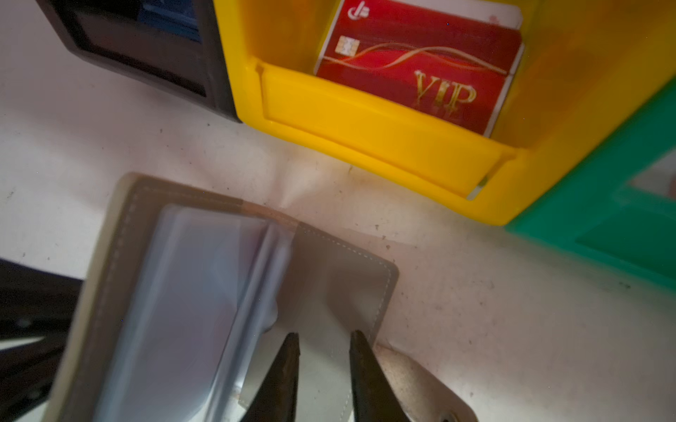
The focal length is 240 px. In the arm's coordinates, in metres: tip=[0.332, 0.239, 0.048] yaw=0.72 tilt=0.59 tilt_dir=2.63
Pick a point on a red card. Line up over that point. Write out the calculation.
Red card: at (433, 60)
Going straight down, the gripper lands at: (336, 316)
Error right in the picture ≈ 0.050 m
Error up in the picture ≈ 0.118 m
Picture right, in the arm's axes = (cos(yaw), sin(yaw)) = (cos(0.72), sin(0.72)) = (0.752, 0.659)
Picture up, in the arm's axes = (-sin(yaw), cos(yaw)) = (-0.659, 0.752)
Move = error right × picture right + error up × picture up = 0.050 × (0.752, 0.659) + 0.118 × (-0.659, 0.752) = (-0.040, 0.122) m
Goal = tip + move = (0.332, 0.239) + (-0.040, 0.122) = (0.292, 0.361) m
Distance to move = √((-0.040)² + 0.122²) = 0.128 m
Lined up before the move (within 0.02 m)? 0.128 ≥ 0.02, so no
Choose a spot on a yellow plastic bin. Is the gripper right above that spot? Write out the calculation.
Yellow plastic bin: at (599, 56)
Going straight down, the gripper lands at: (336, 316)
Error right in the picture ≈ 0.075 m
Error up in the picture ≈ 0.081 m
Picture right, in the arm's axes = (cos(yaw), sin(yaw)) = (cos(0.72), sin(0.72)) = (0.752, 0.659)
Picture up, in the arm's axes = (-sin(yaw), cos(yaw)) = (-0.659, 0.752)
Move = error right × picture right + error up × picture up = 0.075 × (0.752, 0.659) + 0.081 × (-0.659, 0.752) = (0.003, 0.110) m
Goal = tip + move = (0.332, 0.239) + (0.003, 0.110) = (0.335, 0.349) m
Distance to move = √(0.003² + 0.110²) = 0.110 m
Lined up (within 0.02 m)? 0.110 ≥ 0.02, so no
